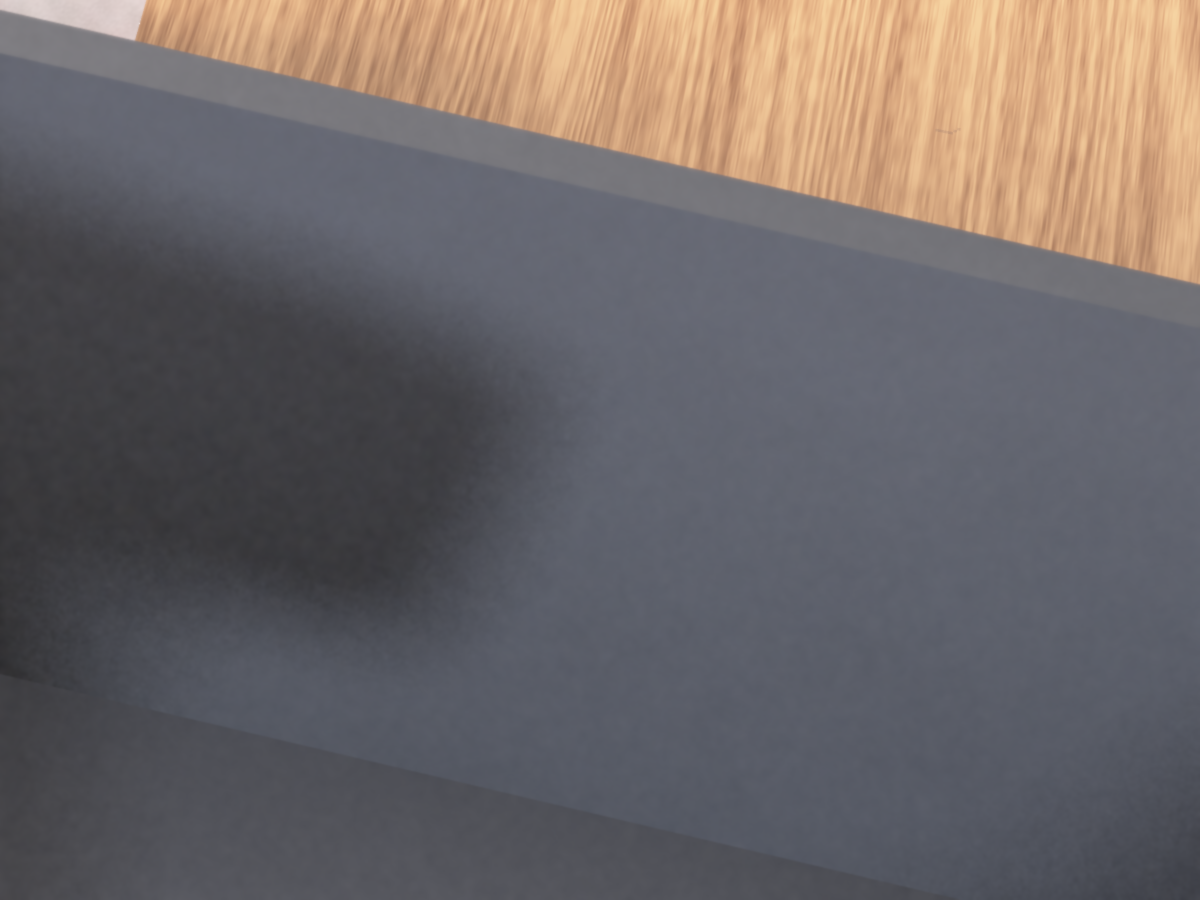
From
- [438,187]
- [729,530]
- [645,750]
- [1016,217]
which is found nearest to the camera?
[438,187]

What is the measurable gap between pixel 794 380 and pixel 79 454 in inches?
5.07

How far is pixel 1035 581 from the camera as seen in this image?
2.059 feet

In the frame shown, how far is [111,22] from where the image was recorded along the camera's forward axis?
69.3 cm

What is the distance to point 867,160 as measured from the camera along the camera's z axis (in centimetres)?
81.4

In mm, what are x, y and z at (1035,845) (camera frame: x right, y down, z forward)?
(76, 69, 687)

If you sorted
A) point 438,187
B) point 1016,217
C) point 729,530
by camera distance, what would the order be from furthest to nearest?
point 1016,217
point 729,530
point 438,187

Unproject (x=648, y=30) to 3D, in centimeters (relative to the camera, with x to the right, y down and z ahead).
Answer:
(1.0, -8.9, 82.9)

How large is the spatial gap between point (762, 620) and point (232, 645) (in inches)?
3.91

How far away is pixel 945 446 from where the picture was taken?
23.84 inches

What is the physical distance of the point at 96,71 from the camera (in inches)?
22.77

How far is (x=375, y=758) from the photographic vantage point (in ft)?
2.32

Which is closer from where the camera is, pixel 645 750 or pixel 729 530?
pixel 729 530

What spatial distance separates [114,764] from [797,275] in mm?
187

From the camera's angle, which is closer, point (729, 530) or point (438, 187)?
point (438, 187)

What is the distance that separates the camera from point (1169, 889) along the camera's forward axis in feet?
2.26

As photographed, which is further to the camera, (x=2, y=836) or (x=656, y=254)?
(x=2, y=836)

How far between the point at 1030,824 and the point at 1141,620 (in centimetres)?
6.5

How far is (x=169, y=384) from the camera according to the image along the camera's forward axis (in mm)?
633

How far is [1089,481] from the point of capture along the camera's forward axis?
605 mm

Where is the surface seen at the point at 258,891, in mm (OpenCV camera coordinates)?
(-60, 78, 690)

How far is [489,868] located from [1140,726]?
0.401ft
